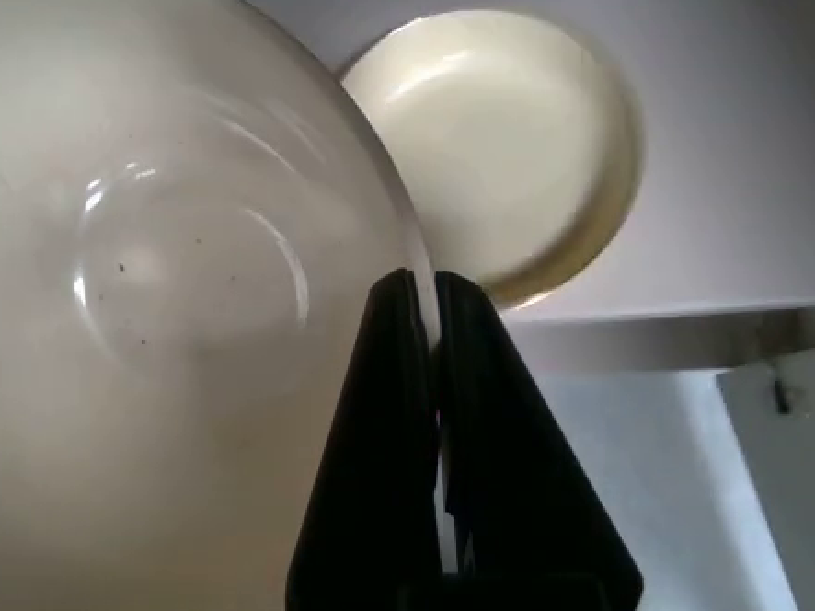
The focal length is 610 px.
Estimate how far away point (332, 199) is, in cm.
14.6
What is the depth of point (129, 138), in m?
0.160
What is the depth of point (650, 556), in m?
0.609
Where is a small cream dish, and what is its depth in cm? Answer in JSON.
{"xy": [505, 151], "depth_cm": 26.7}
